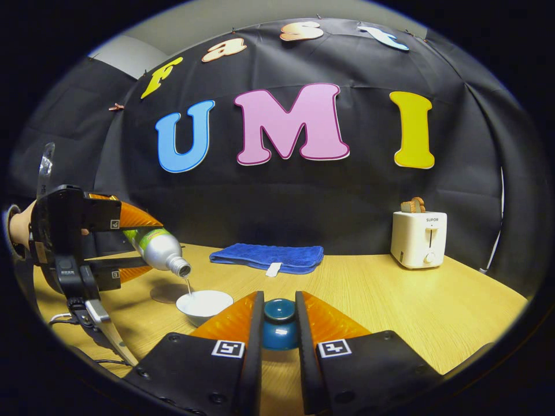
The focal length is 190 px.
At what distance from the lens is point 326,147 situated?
53.6cm

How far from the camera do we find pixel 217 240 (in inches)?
29.82

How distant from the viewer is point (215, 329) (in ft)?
0.259

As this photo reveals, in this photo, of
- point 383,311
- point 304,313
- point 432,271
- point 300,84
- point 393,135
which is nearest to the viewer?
point 304,313

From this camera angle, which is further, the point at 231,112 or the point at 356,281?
the point at 231,112

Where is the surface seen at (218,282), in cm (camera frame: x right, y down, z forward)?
(-14.7, 20.8, 40.7)

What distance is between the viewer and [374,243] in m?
0.556

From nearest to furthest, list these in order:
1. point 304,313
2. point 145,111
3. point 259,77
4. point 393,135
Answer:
point 304,313 < point 393,135 < point 259,77 < point 145,111

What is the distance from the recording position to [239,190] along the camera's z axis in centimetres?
68.2

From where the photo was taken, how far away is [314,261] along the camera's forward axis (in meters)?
0.493

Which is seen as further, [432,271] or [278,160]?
[278,160]

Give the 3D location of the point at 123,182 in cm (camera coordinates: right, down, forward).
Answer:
(-101.6, -20.2, 90.0)

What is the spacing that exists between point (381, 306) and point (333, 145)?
1.645ft

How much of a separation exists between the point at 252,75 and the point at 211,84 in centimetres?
21.9

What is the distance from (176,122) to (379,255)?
3.615 feet

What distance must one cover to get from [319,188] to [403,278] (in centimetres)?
39.4

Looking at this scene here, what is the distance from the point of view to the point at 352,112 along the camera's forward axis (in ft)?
1.572

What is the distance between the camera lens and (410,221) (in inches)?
14.20

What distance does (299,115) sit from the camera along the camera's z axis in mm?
545

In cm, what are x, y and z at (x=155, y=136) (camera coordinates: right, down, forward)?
(-67.0, -45.5, 79.0)

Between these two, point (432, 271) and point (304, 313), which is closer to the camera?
point (304, 313)

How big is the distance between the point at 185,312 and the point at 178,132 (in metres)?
0.879

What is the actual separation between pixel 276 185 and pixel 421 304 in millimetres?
569
